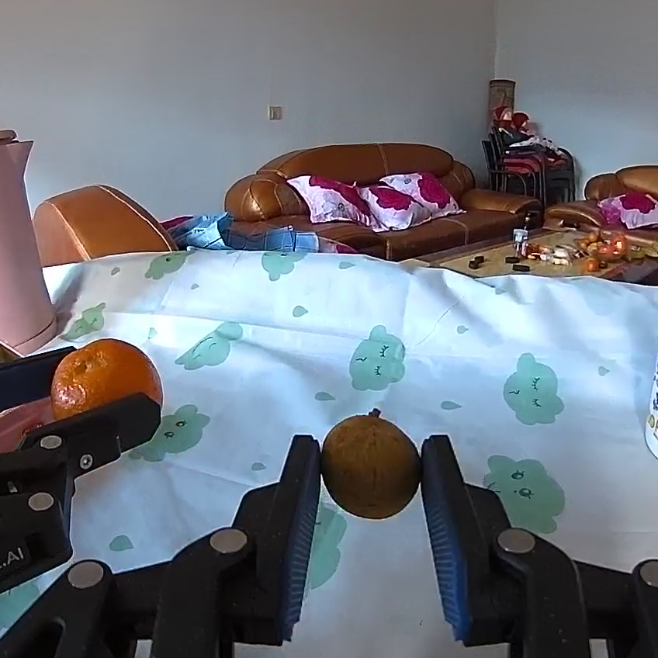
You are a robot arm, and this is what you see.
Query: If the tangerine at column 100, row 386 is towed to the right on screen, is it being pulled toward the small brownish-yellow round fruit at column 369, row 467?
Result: yes
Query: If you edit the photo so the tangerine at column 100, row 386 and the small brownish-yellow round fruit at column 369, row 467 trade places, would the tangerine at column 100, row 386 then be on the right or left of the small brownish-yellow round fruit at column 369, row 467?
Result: right
